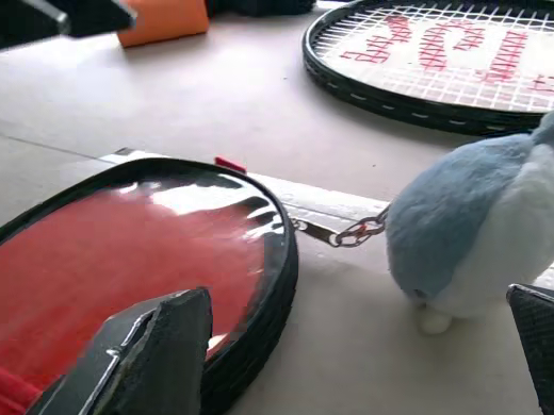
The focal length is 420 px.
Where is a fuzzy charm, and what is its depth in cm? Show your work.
Location: (482, 222)
Edges: (464, 146), (534, 278)
Apparent span = sqrt((534 - 464)^2 + (278 - 146)^2) = 149 px
Real span ≈ 5.4 cm
Distance = focal length * real span / apparent span = 420 * 5.4 / 149 = 15.2 cm
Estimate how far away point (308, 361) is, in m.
0.167
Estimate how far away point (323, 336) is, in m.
0.175
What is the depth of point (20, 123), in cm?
32.9
